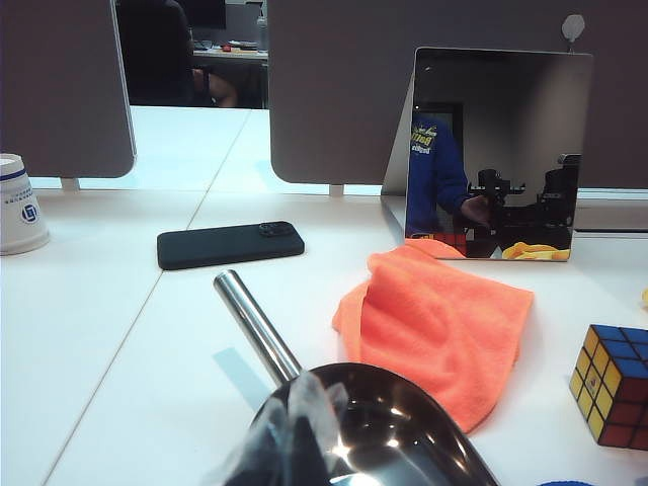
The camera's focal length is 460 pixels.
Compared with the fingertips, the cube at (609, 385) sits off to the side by 18.4 cm to the right.
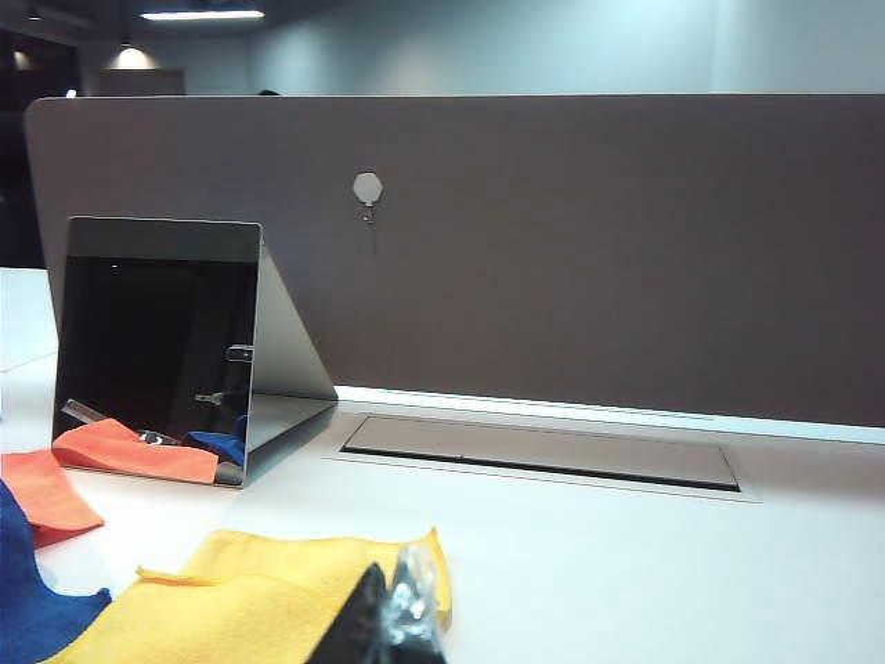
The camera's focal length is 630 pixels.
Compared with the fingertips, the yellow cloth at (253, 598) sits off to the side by 10.9 cm to the left.
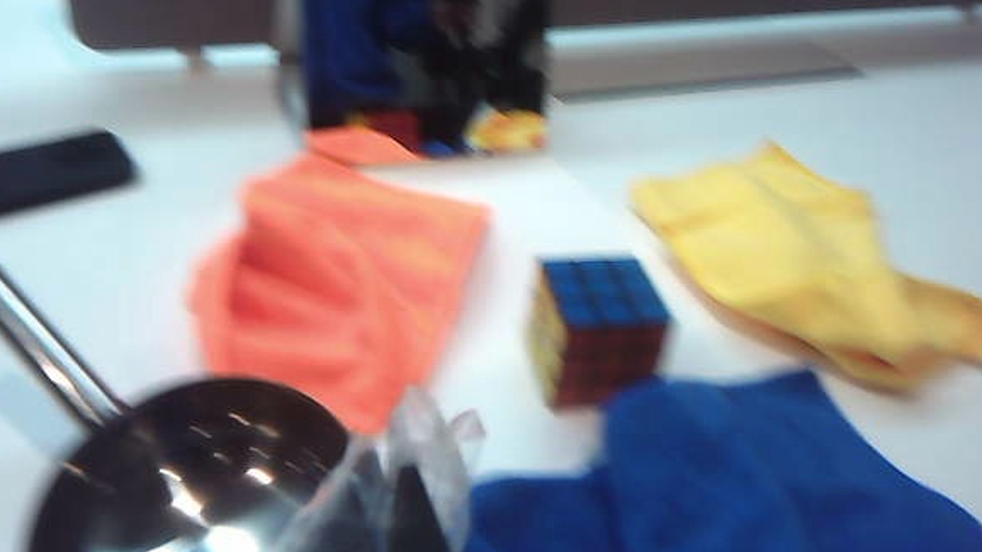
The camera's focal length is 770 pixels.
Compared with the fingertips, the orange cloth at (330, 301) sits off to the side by 6.5 cm to the left.
